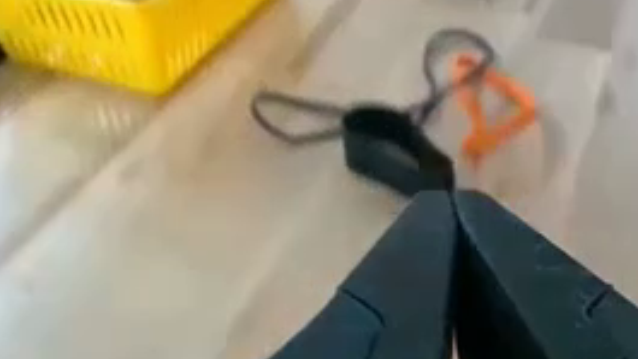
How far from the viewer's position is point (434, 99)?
1.116 ft

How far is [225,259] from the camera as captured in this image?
0.280 metres

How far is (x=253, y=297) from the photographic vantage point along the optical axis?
0.267 meters

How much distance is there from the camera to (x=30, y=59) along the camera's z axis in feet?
1.222

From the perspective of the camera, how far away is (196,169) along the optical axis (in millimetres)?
318

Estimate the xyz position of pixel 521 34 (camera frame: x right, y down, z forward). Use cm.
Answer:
(10.2, -7.2, 37.9)

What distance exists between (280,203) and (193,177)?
40mm

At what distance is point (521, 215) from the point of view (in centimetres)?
28.5

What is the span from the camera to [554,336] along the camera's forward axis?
66mm

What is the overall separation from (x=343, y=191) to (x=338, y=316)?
23.3 centimetres

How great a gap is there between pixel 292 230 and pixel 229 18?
0.464ft

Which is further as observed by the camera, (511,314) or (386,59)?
(386,59)

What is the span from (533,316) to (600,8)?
366 millimetres

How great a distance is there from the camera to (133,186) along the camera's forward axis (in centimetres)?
31.3

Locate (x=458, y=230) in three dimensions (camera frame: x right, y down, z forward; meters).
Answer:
(0.016, 0.006, 0.091)

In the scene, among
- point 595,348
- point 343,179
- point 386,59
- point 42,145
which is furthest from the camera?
point 386,59

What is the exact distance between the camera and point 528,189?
0.295 metres

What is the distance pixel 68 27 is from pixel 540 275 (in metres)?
0.302

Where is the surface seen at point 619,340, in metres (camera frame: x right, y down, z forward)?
(0.025, 0.013, 0.064)

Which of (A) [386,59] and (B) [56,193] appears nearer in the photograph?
(B) [56,193]

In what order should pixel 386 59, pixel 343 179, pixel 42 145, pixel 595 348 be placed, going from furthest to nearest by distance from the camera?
pixel 386 59, pixel 42 145, pixel 343 179, pixel 595 348

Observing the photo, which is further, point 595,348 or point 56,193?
point 56,193

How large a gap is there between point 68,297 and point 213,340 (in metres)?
0.054
